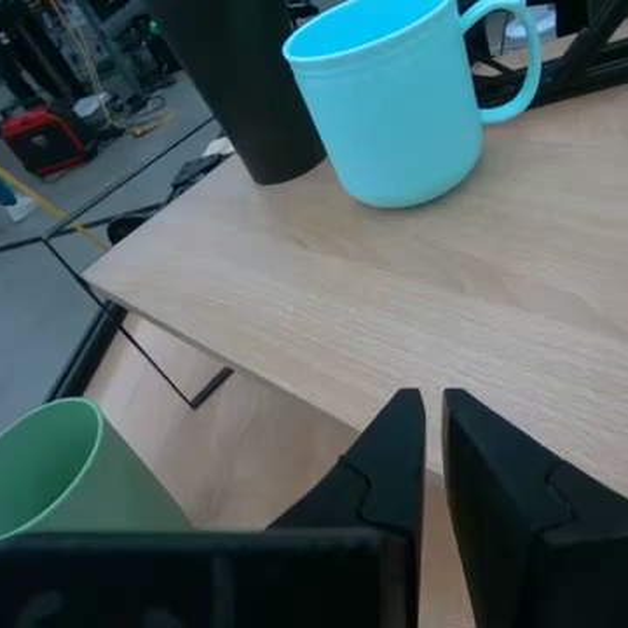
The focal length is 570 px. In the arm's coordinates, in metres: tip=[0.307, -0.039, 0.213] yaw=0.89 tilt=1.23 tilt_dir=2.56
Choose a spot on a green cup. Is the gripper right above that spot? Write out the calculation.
Green cup: pixel (103, 491)
Going straight down, the gripper lands at: (493, 585)
Error right in the picture ≈ -0.196 m
Error up in the picture ≈ 0.094 m
Picture right, in the arm's axes = (cos(yaw), sin(yaw)) = (cos(0.89), sin(0.89)) = (0.629, 0.777)
Picture up, in the arm's axes = (-sin(yaw), cos(yaw)) = (-0.777, 0.629)
Move = error right · picture right + error up · picture up = -0.196 · (0.629, 0.777) + 0.094 · (-0.777, 0.629) = (-0.196, -0.093) m
Target = tip + move = (0.307, -0.039) + (-0.196, -0.093) = (0.111, -0.132) m
Distance to move = √((-0.196)² + (-0.093)²) = 0.217 m
Lined up (within 0.02 m)? 0.217 ≥ 0.02, so no
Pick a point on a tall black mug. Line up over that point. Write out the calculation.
Tall black mug: pixel (224, 34)
Going straight down, the gripper lands at: (493, 585)
Error right in the picture ≈ -0.091 m
Error up in the picture ≈ 0.268 m
Picture right, in the arm's axes = (cos(yaw), sin(yaw)) = (cos(0.89), sin(0.89)) = (0.629, 0.777)
Picture up, in the arm's axes = (-sin(yaw), cos(yaw)) = (-0.777, 0.629)
Move = error right · picture right + error up · picture up = -0.091 · (0.629, 0.777) + 0.268 · (-0.777, 0.629) = (-0.265, 0.098) m
Target = tip + move = (0.307, -0.039) + (-0.265, 0.098) = (0.042, 0.059) m
Distance to move = √((-0.265)² + 0.098²) = 0.283 m
Lined up before moving (within 0.02 m)? 0.283 ≥ 0.02, so no
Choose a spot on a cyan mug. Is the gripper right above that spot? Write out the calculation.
Cyan mug: pixel (374, 54)
Going straight down, the gripper lands at: (493, 585)
Error right in the picture ≈ -0.008 m
Error up in the picture ≈ 0.186 m
Picture right, in the arm's axes = (cos(yaw), sin(yaw)) = (cos(0.89), sin(0.89)) = (0.629, 0.777)
Picture up, in the arm's axes = (-sin(yaw), cos(yaw)) = (-0.777, 0.629)
Move = error right · picture right + error up · picture up = -0.008 · (0.629, 0.777) + 0.186 · (-0.777, 0.629) = (-0.150, 0.111) m
Target = tip + move = (0.307, -0.039) + (-0.150, 0.111) = (0.157, 0.072) m
Distance to move = √((-0.150)² + 0.111²) = 0.187 m
Lined up (within 0.02 m)? 0.187 ≥ 0.02, so no
